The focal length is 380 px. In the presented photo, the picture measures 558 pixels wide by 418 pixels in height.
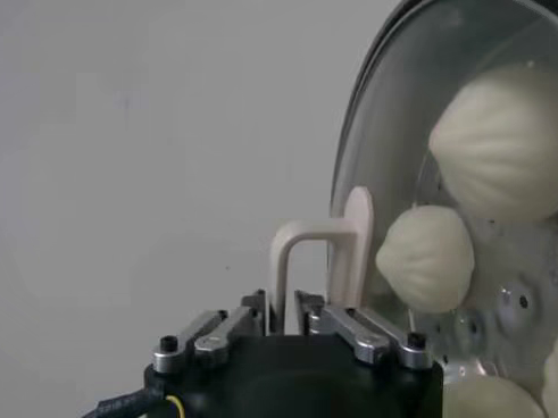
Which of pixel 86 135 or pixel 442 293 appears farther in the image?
pixel 86 135

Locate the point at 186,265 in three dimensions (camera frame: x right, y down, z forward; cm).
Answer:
(-13.0, 7.9, 52.1)

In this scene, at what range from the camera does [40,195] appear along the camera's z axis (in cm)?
48.8

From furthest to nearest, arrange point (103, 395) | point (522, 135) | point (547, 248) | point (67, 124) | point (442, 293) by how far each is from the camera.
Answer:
1. point (103, 395)
2. point (67, 124)
3. point (442, 293)
4. point (547, 248)
5. point (522, 135)

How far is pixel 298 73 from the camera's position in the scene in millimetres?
496

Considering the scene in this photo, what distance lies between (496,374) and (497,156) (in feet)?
0.443

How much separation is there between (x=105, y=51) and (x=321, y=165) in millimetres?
317

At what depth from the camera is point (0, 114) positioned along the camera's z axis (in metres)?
0.469

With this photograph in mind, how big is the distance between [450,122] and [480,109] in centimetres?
1.4

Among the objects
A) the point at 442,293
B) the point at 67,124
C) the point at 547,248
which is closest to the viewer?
the point at 547,248

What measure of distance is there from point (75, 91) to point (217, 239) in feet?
0.880

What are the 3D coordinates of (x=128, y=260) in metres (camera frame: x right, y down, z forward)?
(-0.210, 0.072, 0.512)

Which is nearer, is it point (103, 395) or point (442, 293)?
point (442, 293)

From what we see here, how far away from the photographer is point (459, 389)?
0.212m

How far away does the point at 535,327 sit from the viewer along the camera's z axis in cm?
19.6

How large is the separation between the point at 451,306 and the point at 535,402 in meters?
0.072

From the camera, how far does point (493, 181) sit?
173 millimetres

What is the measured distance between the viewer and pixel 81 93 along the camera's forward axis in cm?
47.4

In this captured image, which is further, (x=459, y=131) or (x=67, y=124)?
(x=67, y=124)

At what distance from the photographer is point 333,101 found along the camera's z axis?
50.4cm

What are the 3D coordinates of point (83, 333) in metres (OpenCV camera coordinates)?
(-0.282, 0.179, 0.520)

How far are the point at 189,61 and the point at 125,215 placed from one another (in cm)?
22.1

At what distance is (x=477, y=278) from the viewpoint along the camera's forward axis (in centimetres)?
23.6
